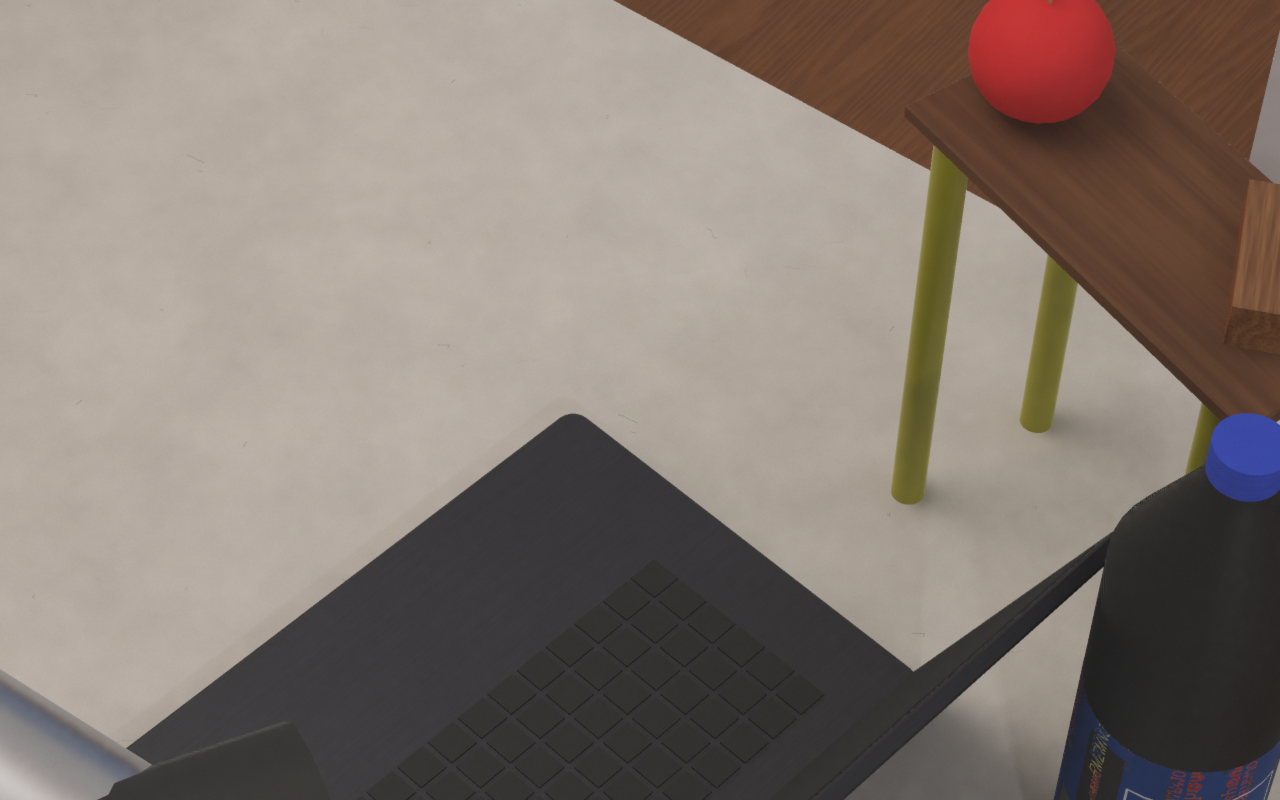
Operator: Out of pixel [781, 53] and pixel [248, 153], which one is the farther away?
Robot: Pixel [781, 53] is further away.
Operator: Camera distance of pixel [498, 538]?
Robot: It's roughly 1.50 m from the lens.
Operator: What's the depth to pixel [1236, 562]?
Robot: Its depth is about 1.17 m.
Operator: Estimate the true distance between pixel [781, 53] and pixel [498, 538].
Robot: About 1.44 m, straight-line.
Operator: How far from the camera would you say pixel [579, 534] is?
Robot: 1.50 m, roughly.
Operator: please estimate depth for pixel [307, 430]
Robot: Somewhere near 1.56 m.
